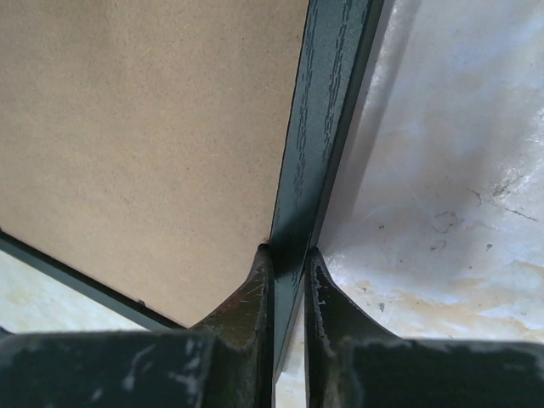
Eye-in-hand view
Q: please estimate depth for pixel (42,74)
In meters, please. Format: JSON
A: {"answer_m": 0.154}
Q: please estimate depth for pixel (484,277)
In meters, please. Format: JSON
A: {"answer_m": 0.121}
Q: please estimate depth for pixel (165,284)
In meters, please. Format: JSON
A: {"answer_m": 0.200}
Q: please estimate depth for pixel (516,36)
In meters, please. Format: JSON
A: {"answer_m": 0.083}
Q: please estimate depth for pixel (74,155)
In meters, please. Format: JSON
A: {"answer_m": 0.174}
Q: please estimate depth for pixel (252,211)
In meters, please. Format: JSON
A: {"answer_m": 0.142}
